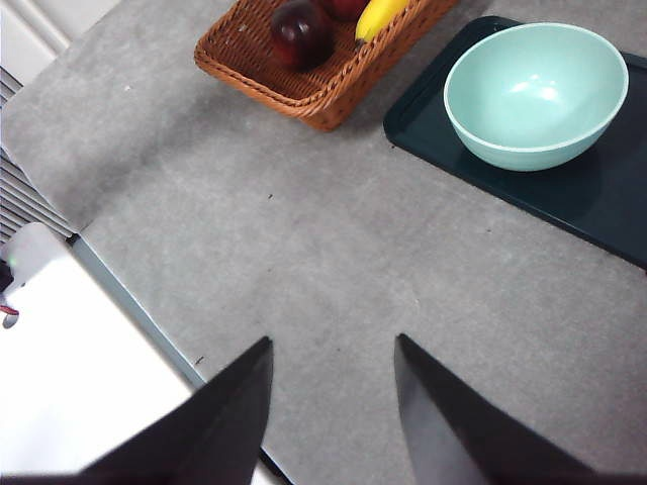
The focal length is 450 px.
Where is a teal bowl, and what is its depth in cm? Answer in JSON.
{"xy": [536, 91], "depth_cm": 37.6}
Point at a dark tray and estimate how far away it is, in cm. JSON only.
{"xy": [591, 196], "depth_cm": 33.0}
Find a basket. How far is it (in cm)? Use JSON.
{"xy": [319, 96], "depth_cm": 37.8}
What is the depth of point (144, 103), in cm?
56.0
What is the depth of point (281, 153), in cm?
44.9
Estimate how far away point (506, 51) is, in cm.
36.5
